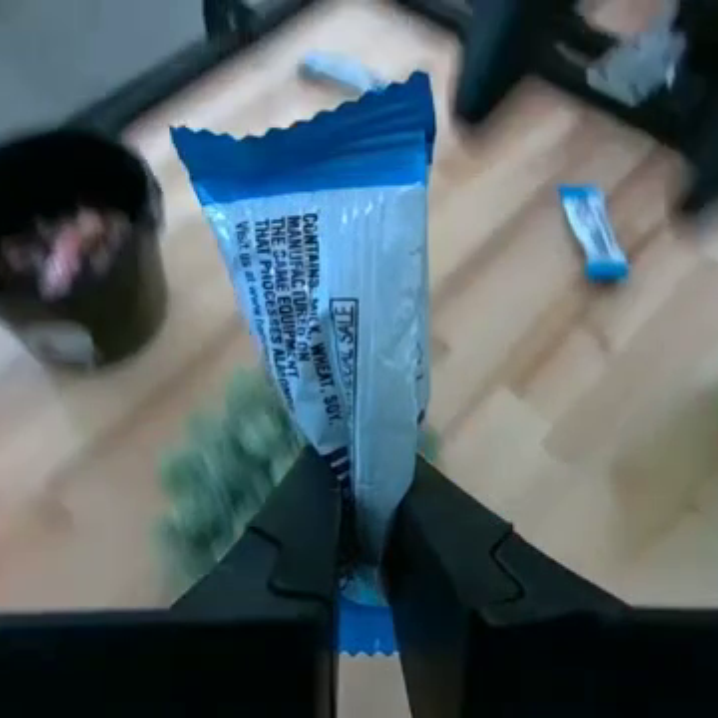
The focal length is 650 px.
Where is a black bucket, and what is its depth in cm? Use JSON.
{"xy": [54, 172], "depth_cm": 45.3}
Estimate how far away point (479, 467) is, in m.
0.42
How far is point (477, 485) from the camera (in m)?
0.41
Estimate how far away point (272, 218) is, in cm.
8.0
